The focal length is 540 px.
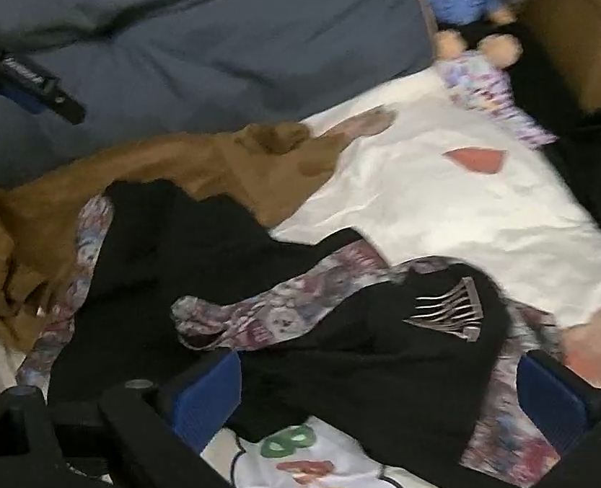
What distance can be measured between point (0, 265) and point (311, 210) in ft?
1.237

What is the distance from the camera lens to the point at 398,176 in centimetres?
66.6

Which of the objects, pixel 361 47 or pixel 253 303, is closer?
pixel 253 303

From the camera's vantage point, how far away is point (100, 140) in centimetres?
70.2

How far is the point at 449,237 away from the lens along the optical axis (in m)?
0.600

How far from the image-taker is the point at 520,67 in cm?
81.1

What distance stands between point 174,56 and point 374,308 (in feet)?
1.480

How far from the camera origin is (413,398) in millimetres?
422

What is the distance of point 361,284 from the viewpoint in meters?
0.459

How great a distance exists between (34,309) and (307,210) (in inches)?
13.70

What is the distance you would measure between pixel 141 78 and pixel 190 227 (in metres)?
0.265

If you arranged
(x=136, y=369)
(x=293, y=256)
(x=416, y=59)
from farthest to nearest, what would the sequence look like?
(x=416, y=59)
(x=293, y=256)
(x=136, y=369)

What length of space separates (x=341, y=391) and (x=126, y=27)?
0.549 m

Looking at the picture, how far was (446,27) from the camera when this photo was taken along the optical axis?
828 mm

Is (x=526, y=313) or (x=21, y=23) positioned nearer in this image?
(x=526, y=313)

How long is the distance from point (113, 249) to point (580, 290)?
0.490 m

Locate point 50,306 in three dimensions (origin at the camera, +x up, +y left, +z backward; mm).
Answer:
(-66, 268, -525)

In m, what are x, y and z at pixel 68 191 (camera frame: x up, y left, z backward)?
(0.067, 0.308, -0.662)

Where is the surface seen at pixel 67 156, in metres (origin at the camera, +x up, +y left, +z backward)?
(0.120, 0.333, -0.702)

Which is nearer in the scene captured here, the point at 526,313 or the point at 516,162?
the point at 526,313

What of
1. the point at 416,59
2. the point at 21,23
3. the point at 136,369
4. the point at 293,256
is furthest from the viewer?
the point at 416,59

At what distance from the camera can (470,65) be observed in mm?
799

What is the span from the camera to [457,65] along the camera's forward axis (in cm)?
79.5
